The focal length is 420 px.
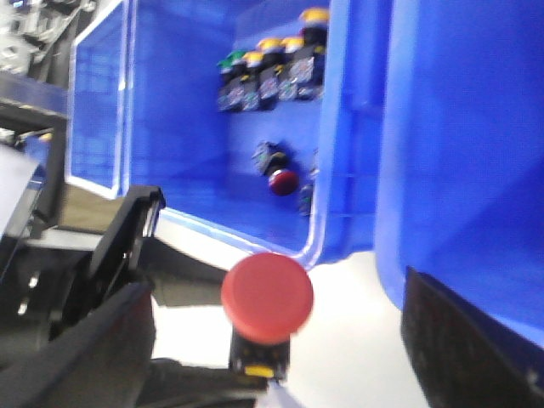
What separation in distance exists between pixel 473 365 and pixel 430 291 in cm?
2.1

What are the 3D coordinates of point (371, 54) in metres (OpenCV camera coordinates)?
(0.065, -0.089, 0.269)

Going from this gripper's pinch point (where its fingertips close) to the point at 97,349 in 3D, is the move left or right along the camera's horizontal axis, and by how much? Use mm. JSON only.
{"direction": "left", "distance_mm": 37}

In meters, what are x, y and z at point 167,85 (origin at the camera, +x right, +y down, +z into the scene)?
(-0.151, -0.161, 0.621)

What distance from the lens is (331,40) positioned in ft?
0.88

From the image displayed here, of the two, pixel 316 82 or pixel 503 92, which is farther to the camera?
pixel 316 82

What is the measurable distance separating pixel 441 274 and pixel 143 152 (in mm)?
481

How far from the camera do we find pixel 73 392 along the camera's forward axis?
0.07 meters

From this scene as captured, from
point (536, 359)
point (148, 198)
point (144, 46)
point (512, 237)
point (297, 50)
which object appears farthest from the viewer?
point (144, 46)

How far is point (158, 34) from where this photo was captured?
607 mm

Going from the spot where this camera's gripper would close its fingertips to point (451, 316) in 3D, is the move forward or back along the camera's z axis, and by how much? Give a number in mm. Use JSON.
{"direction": "back", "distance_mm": 27}

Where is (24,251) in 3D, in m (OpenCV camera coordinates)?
(-0.115, 0.027, 0.197)

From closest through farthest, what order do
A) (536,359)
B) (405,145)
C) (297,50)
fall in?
(536,359) < (405,145) < (297,50)

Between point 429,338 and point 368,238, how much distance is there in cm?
19.8

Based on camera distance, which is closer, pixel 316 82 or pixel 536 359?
pixel 536 359

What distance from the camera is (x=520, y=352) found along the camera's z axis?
75mm

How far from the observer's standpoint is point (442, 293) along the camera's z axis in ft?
0.32

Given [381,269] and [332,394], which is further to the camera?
[332,394]

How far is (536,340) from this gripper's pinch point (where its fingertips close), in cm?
11.4

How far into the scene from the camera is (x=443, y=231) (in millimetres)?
234

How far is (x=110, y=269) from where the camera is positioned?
0.685 ft

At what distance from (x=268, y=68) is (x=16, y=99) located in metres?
0.69

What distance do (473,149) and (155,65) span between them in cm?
48.8

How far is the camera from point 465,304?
9.4 cm

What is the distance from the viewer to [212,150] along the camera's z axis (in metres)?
0.67

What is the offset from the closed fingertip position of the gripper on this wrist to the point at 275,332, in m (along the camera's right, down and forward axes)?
(-0.001, 0.020, 0.042)

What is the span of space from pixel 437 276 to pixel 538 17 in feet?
0.63
